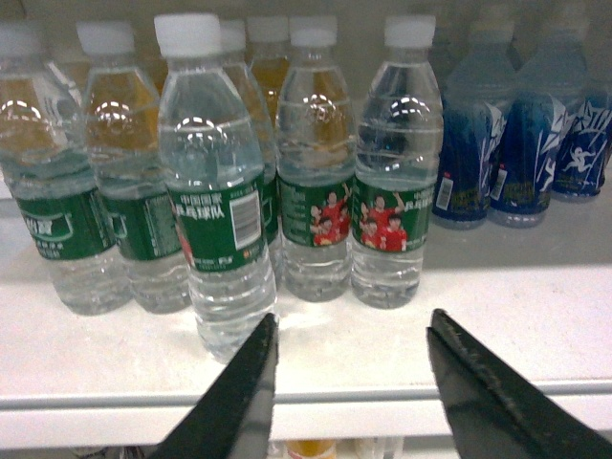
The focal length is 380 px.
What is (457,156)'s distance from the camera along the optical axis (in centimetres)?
41.5

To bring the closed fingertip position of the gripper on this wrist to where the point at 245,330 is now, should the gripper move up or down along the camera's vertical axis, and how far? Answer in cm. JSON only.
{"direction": "down", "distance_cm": 4.2}

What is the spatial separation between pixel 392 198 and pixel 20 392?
299 millimetres

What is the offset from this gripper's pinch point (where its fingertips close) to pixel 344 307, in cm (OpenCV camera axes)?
(2.0, 3.8, 24.0)

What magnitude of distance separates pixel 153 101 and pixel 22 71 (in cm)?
8.4

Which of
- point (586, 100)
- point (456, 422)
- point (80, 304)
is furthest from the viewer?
point (586, 100)

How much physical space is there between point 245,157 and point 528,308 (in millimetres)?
278

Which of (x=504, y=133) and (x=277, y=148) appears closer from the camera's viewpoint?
(x=277, y=148)

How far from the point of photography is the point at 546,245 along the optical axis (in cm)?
42.1

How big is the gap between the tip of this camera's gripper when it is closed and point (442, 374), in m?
0.026

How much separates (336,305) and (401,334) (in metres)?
0.063

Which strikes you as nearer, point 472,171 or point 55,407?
point 55,407

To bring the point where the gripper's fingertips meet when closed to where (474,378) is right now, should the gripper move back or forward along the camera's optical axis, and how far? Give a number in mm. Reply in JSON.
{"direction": "back", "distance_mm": 27}

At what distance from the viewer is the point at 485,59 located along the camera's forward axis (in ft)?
1.229

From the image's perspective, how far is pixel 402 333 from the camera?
1.027 feet

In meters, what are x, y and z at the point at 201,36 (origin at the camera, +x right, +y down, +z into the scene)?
(-0.054, -0.099, 0.185)

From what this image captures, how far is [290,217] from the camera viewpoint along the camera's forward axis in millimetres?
305

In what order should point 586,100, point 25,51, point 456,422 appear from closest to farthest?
point 456,422, point 25,51, point 586,100

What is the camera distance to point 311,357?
0.965 ft

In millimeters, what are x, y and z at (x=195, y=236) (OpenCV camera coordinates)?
(-67, -1, 219)

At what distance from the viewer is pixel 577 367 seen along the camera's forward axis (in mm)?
280

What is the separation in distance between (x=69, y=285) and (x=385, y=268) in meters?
0.261

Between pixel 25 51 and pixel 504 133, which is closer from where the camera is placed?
pixel 25 51

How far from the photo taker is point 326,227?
0.301 meters

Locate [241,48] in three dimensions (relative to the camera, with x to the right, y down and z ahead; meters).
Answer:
(-0.047, -0.128, 0.254)

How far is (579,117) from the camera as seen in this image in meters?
0.456

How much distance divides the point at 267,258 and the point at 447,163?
26.6 cm
